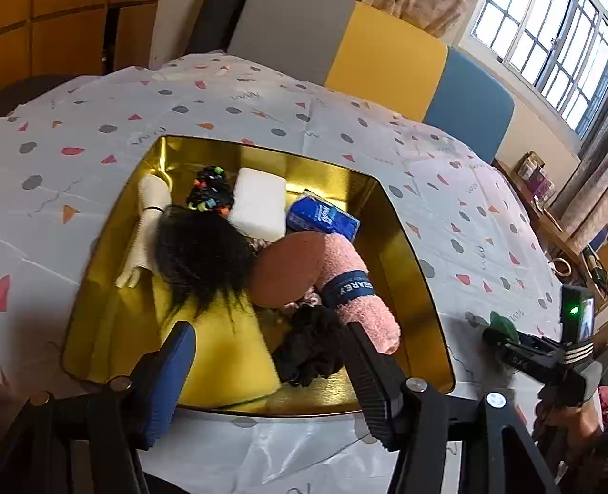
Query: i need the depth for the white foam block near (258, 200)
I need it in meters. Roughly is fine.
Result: Roughly 0.30 m.
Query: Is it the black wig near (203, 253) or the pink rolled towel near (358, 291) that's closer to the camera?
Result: The black wig.
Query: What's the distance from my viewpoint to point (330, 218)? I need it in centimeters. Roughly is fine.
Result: Roughly 31 cm.
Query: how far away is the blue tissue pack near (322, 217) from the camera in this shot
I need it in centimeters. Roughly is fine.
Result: Roughly 30 cm.
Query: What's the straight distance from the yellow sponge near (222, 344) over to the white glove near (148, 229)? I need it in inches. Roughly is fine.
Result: Roughly 4 in.
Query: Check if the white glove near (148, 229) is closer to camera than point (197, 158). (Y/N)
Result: Y.
